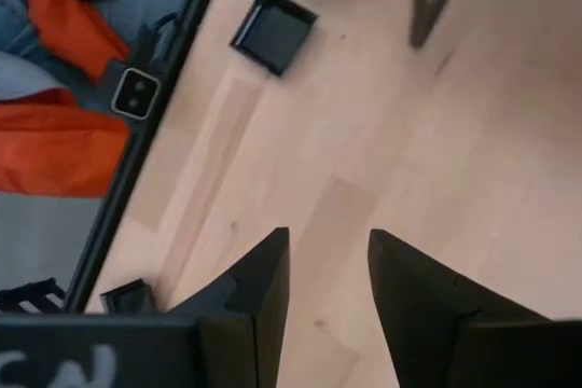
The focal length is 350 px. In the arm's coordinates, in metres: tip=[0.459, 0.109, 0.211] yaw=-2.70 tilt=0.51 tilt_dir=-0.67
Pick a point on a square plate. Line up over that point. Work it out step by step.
Square plate: pixel (273, 33)
Going straight down, the gripper lands at: (364, 235)
Error right in the picture: about -0.076 m
Error up in the picture: about 0.181 m
Picture right, in the arm's axes = (cos(yaw), sin(yaw)) = (cos(-2.70), sin(-2.70)) = (-0.904, -0.427)
Picture up, in the arm's axes = (-sin(yaw), cos(yaw)) = (0.427, -0.904)
Move = error right * picture right + error up * picture up = -0.076 * (-0.904, -0.427) + 0.181 * (0.427, -0.904) = (0.146, -0.131) m
Target = tip + move = (0.459, 0.109) + (0.146, -0.131) = (0.605, -0.022) m
Length of the move = sqrt(0.146^2 + (-0.131)^2) = 0.196 m
Lined up already (within 0.02 m)? 0.196 >= 0.02, so no
